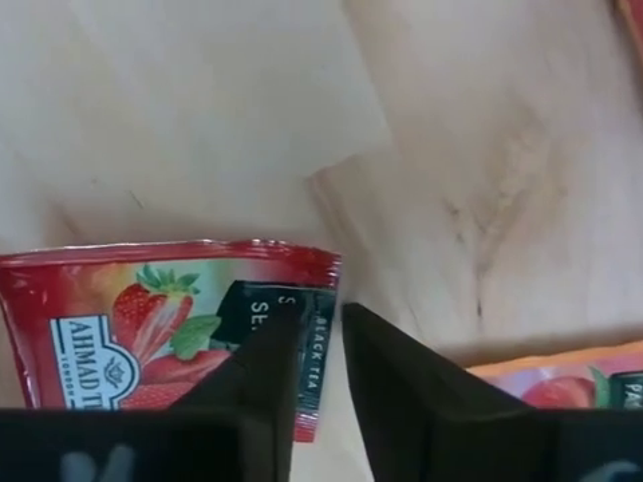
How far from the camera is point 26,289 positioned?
0.076 meters

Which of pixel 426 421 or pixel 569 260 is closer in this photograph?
pixel 426 421

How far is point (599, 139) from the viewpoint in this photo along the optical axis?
80mm

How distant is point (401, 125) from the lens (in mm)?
75

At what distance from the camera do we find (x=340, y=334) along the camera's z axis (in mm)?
96

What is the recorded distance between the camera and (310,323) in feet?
0.293

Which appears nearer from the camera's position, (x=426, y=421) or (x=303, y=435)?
(x=426, y=421)

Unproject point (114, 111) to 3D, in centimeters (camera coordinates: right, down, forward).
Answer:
(-3.3, -2.1, 6.7)

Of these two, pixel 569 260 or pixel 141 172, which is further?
pixel 569 260

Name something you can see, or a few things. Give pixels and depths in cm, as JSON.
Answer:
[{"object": "red strawberry sachet", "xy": [158, 334], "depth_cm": 8.3}]

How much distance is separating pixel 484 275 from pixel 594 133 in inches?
1.25

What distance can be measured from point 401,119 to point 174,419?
0.191ft

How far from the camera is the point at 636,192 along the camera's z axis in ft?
0.284

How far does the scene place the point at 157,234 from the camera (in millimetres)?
79

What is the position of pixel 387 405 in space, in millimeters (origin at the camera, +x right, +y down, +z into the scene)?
(11, 28, 76)

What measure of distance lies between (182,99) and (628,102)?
0.243ft

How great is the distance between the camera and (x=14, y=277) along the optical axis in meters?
0.076
